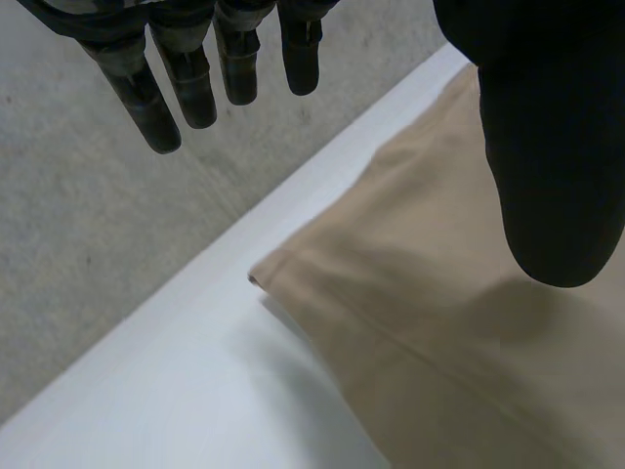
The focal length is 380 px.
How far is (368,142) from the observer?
60.3 cm

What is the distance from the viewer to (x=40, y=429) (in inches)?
17.30

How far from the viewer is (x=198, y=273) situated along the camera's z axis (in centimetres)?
56.6

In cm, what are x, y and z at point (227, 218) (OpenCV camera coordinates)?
(-14.5, -3.2, 64.2)

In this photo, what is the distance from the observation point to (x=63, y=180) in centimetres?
52.7

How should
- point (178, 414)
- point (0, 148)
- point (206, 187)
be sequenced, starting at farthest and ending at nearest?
point (206, 187), point (0, 148), point (178, 414)

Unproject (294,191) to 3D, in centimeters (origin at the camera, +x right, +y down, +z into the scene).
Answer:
(-3.0, -7.2, 60.6)

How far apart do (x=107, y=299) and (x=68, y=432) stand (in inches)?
8.19

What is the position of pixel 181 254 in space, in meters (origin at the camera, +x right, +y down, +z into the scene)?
(-0.211, 0.027, 0.612)

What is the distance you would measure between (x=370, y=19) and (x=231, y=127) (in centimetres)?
36.1

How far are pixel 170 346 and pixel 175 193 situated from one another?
0.25 metres

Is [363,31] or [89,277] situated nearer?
[89,277]

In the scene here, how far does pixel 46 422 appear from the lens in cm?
44.4

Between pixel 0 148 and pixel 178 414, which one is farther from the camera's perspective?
pixel 0 148

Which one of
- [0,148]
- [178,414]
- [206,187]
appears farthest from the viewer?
[206,187]

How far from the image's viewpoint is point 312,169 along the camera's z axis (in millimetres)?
645

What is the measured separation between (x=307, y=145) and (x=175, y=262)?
1.010 feet

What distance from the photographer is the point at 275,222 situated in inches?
21.74

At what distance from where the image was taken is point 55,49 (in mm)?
509

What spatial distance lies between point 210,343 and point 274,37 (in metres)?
0.52

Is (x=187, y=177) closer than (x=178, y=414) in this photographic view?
No

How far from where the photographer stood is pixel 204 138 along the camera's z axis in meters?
0.61

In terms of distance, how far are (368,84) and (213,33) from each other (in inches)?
12.07
